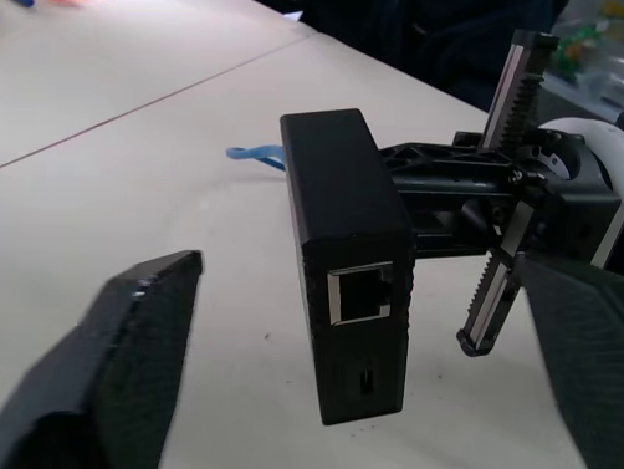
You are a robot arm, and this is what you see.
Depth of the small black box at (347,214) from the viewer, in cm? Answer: About 10.3 cm.
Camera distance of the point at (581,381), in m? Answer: About 0.077 m.
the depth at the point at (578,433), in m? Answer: Somewhere near 0.079 m.
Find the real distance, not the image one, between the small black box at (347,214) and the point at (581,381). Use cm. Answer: Around 5.2 cm.
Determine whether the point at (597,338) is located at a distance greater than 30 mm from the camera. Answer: Yep
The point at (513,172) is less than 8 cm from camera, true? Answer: Nope
